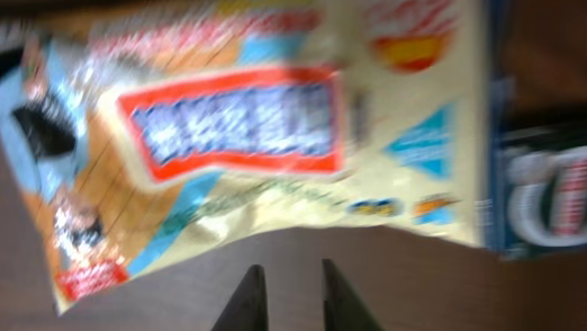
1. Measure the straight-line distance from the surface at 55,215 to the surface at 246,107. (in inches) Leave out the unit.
4.5
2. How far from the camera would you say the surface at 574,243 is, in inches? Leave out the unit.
7.5
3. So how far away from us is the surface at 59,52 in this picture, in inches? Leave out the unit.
5.9
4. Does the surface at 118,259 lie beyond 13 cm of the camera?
yes
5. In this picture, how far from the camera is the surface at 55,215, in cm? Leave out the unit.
18.0
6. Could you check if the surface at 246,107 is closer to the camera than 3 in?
no
